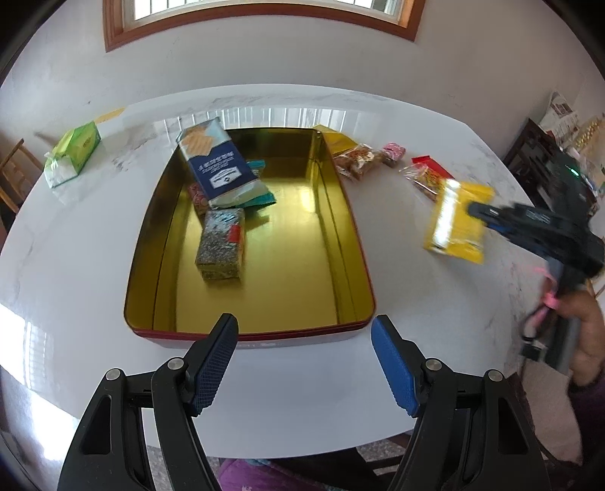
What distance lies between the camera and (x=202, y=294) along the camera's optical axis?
0.185 metres

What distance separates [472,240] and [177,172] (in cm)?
32.0

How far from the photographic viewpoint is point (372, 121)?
0.403m

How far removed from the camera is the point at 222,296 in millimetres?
186

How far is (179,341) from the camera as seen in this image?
0.155 metres

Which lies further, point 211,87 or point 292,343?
point 211,87

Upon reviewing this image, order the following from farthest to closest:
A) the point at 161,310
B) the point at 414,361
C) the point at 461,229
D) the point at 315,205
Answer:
the point at 315,205 → the point at 461,229 → the point at 161,310 → the point at 414,361

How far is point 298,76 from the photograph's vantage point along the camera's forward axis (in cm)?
87.5

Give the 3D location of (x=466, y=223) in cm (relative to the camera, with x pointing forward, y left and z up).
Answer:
(18.9, -16.2, 3.2)

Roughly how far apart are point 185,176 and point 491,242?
435 mm

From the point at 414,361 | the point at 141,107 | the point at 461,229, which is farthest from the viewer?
the point at 141,107

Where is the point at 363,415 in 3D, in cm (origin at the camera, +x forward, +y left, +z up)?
(14.6, -4.7, -12.6)

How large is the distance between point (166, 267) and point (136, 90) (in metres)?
1.189

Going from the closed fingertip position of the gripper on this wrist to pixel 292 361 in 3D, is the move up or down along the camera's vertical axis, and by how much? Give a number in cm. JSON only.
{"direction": "down", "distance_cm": 4.7}

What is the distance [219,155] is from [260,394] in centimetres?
22.0

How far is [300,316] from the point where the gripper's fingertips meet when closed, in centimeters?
5.7

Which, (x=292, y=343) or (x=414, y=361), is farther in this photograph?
(x=292, y=343)

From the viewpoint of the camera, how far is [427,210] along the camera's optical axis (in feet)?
0.895

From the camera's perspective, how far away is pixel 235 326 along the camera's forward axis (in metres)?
0.105

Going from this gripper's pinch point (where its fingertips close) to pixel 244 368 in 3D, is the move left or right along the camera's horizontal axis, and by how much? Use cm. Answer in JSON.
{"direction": "left", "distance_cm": 4.5}

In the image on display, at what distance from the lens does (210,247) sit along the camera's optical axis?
0.582ft

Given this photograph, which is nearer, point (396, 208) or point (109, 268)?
point (109, 268)

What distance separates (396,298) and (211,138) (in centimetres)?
24.8

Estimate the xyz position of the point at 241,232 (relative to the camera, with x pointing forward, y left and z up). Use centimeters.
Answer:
(19.4, 5.3, 2.0)

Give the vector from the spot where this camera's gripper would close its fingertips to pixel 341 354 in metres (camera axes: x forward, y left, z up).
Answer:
(0.042, -0.031, -0.044)

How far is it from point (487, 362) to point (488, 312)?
0.198 feet

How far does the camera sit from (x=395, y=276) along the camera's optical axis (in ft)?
0.706
